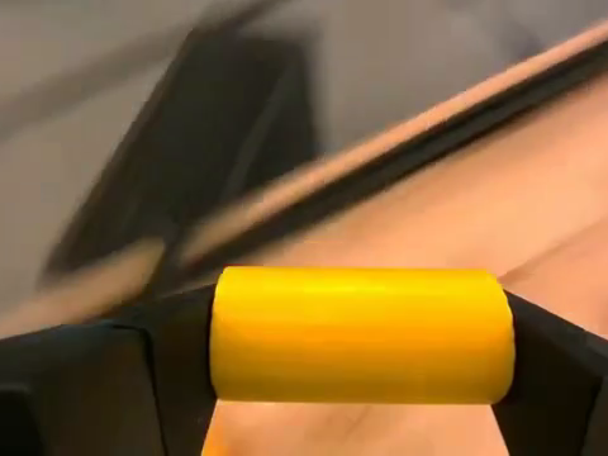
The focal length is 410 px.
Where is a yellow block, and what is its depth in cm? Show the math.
Location: (381, 336)
Edge pixels: (212, 334), (512, 337)
Apparent size = √((512 − 212)² + (337 − 334)²) = 300 px
Real size ≈ 5.7 cm
Depth = focal length × real size / apparent size = 410 × 5.7 / 300 = 7.8 cm
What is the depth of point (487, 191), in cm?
30.8
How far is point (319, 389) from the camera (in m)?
0.079
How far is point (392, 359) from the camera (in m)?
0.078
